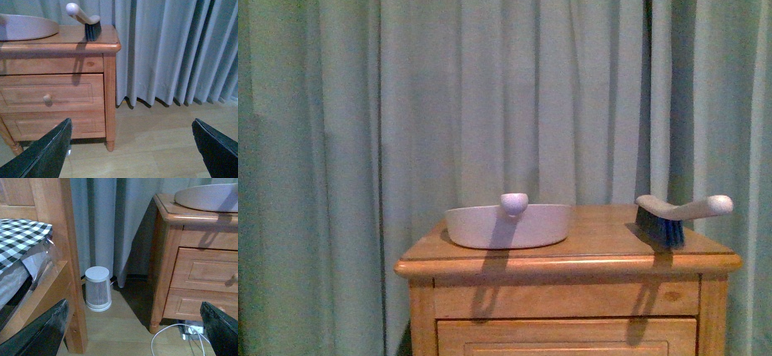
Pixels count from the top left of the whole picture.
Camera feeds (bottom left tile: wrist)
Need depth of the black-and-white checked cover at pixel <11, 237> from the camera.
Around 26.1 cm.
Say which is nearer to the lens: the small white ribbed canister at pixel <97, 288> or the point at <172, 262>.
I'd say the point at <172, 262>.
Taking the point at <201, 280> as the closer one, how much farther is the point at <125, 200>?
That's about 21.0 cm.
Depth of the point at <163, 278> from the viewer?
Somewhere near 51.3 cm.
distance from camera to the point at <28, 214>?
It's 35.1 cm away.
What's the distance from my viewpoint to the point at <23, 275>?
I'd estimate 27.2 cm.
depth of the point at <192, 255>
46.3 cm, roughly.
